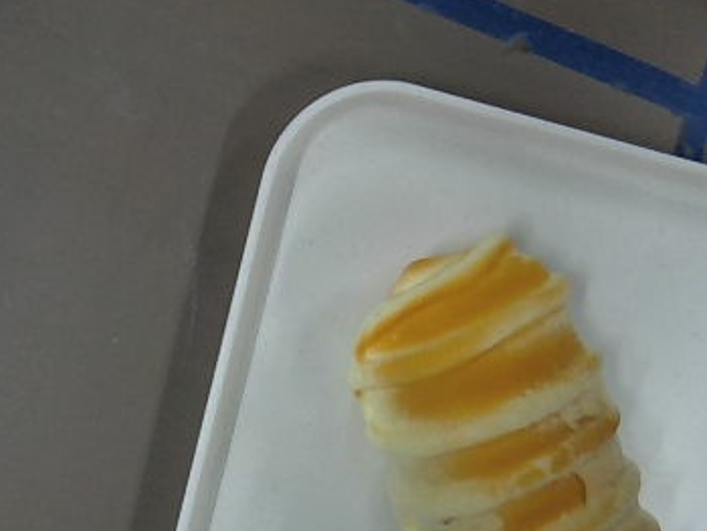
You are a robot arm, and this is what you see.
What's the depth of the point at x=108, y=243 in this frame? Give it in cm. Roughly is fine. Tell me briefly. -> The depth is 26 cm.
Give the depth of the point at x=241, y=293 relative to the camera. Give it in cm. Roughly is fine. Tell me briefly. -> About 26 cm.
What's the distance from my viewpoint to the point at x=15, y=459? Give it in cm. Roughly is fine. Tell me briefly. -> Approximately 26 cm.
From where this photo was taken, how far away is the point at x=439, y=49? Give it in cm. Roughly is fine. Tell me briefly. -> It's roughly 28 cm from the lens.
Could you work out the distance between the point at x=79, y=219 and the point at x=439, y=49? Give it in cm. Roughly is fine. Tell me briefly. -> Straight line: 11 cm.
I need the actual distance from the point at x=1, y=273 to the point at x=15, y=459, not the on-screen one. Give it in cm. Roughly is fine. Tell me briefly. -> Roughly 5 cm.
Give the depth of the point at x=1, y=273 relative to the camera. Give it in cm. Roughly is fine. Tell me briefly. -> Its depth is about 26 cm.
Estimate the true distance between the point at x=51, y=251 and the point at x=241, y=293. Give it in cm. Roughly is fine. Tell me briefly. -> Best guess: 6 cm.
